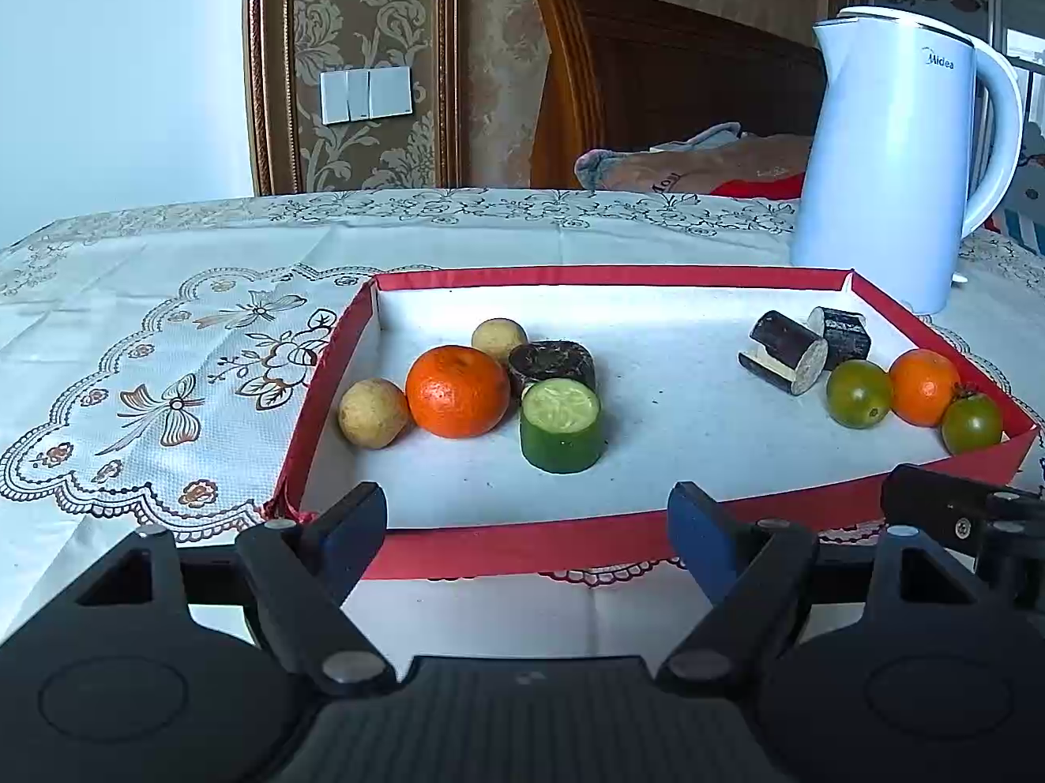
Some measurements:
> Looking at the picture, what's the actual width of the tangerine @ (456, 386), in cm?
about 4.3 cm
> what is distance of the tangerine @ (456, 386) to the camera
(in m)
about 0.237 m
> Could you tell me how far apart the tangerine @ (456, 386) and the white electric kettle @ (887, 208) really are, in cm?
about 35.1 cm
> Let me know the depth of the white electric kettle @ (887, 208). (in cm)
about 37.7 cm
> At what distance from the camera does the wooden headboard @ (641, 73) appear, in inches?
about 51.0 in
